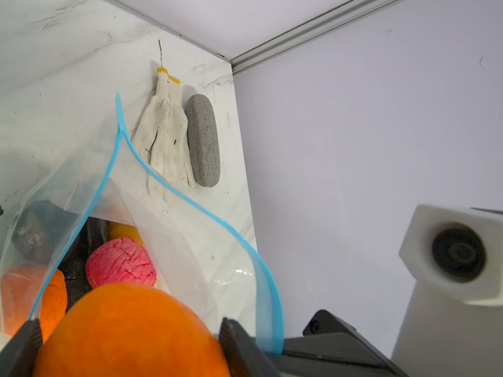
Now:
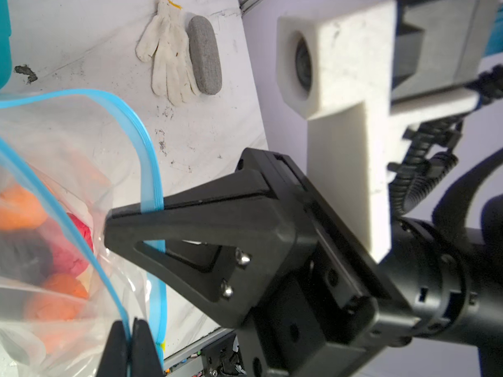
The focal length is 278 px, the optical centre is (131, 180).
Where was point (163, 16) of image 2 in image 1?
[163, 97]
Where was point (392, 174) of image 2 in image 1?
out of view
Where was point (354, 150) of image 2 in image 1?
moved
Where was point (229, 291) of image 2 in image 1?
moved
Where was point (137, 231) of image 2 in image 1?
moved
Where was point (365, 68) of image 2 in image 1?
moved
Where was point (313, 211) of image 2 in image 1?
moved
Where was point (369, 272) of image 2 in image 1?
moved
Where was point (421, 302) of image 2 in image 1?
out of view
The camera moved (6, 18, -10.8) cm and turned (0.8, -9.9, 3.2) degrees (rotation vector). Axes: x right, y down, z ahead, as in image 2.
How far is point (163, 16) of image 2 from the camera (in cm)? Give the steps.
Match in image 1: (163, 97)
Lens distortion: small, but non-square pixels can throw off triangulation
Depth ≈ 55.9 cm
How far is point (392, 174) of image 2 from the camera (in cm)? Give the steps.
Match in image 1: out of view, so can't triangulate
Depth ≈ 11.7 cm
